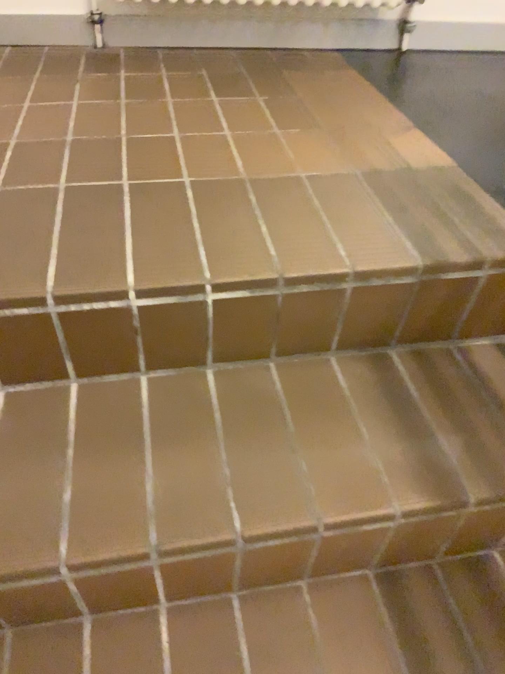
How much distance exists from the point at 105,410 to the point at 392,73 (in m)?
1.20

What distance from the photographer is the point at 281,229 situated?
88 cm

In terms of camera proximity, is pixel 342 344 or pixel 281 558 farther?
pixel 342 344

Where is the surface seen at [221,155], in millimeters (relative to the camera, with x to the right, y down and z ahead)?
(-58, -334, 1079)

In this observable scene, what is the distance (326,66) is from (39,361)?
1154 millimetres

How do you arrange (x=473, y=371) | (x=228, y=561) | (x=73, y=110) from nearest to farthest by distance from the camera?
(x=228, y=561), (x=473, y=371), (x=73, y=110)

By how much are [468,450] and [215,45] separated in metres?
1.36

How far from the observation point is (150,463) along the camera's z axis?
77 centimetres

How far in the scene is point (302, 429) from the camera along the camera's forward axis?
0.82 meters

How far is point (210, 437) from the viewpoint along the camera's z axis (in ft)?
2.64

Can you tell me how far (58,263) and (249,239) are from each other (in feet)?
0.91

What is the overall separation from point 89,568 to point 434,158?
3.04 ft

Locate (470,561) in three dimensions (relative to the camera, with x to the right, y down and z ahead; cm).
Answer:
(34, 36, 88)

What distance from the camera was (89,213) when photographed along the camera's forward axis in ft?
2.92

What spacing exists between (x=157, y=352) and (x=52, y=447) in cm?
20

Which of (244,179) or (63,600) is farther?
(244,179)

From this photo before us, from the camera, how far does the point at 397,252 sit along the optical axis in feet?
2.74

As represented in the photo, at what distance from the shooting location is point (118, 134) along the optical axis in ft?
3.73

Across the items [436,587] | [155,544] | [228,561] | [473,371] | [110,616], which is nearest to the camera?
[155,544]

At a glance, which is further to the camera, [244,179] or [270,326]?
[244,179]

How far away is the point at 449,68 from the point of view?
61.0 inches

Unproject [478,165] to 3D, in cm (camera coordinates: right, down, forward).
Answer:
(44, -31, 108)

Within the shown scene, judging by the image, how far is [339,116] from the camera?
1.24 m
